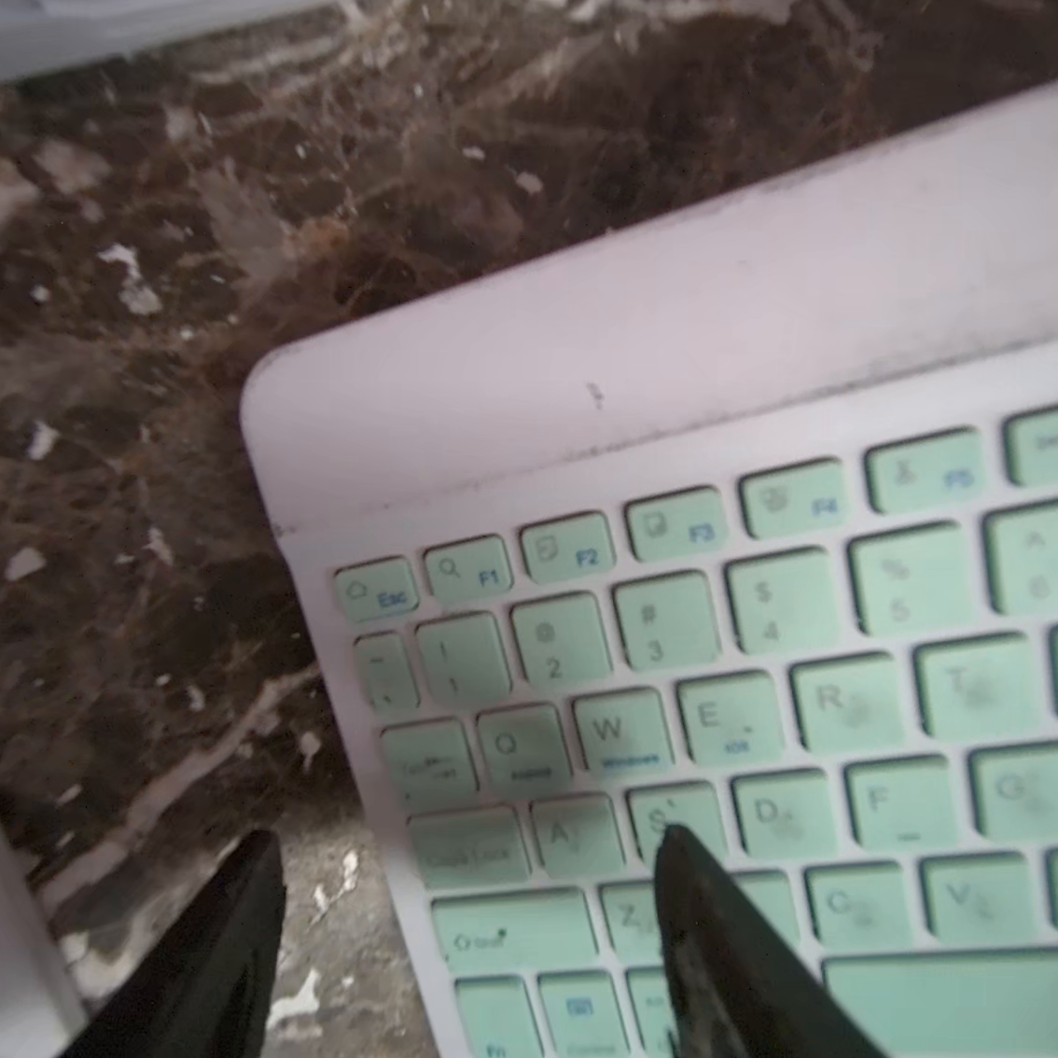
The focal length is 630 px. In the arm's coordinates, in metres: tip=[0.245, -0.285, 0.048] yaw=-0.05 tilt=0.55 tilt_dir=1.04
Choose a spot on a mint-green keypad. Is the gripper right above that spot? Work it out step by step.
Mint-green keypad: pixel (911, 570)
Where the gripper would land: (443, 818)
Gap right in the image ≈ 0.063 m
Gap up in the image ≈ 0.041 m
Image right, in the arm's axes = (cos(yaw), sin(yaw)) = (cos(-0.05), sin(-0.05)) = (0.999, -0.050)
Image up, in the arm's axes = (-sin(yaw), cos(yaw)) = (0.050, 0.999)
Move = gap right × image right + gap up × image up = 0.063 × (0.999, -0.050) + 0.041 × (0.050, 0.999) = (0.065, 0.038) m
New position = tip + move = (0.245, -0.285) + (0.065, 0.038) = (0.310, -0.247) m
Distance to move = √(0.065² + 0.038²) = 0.075 m
Lined up (within 0.02 m)? 0.075 ≥ 0.02, so no
